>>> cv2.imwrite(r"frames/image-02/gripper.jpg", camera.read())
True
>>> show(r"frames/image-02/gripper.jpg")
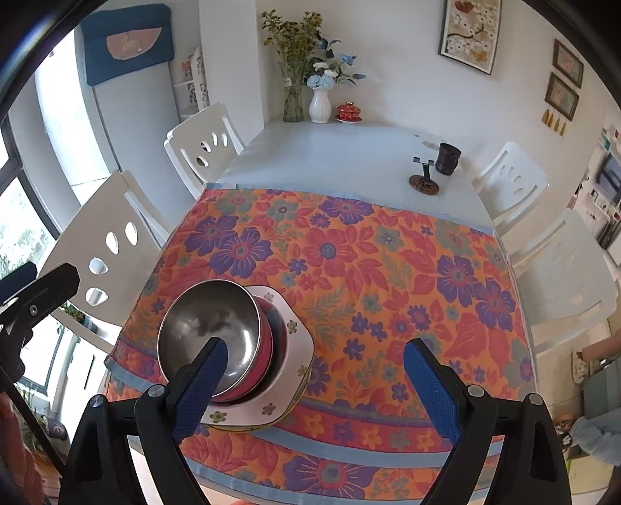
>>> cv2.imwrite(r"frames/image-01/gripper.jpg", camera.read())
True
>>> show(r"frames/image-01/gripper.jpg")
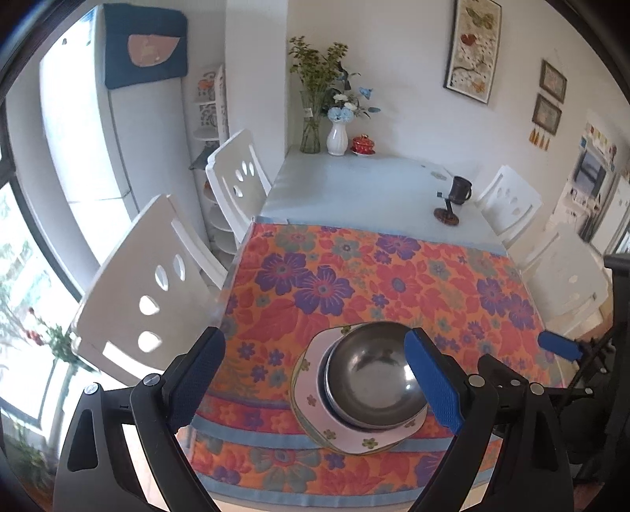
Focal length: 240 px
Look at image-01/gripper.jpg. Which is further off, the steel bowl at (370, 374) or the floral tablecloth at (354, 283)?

The floral tablecloth

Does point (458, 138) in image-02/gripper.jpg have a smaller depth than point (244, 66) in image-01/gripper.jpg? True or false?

False

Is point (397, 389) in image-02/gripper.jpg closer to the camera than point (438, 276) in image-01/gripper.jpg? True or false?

True

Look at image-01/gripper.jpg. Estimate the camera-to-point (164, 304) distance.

Approx. 38.8 centimeters

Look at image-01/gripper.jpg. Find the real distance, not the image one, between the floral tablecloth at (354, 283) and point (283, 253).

Approx. 16.3 centimeters

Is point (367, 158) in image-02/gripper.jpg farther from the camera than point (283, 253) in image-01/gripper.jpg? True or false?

True

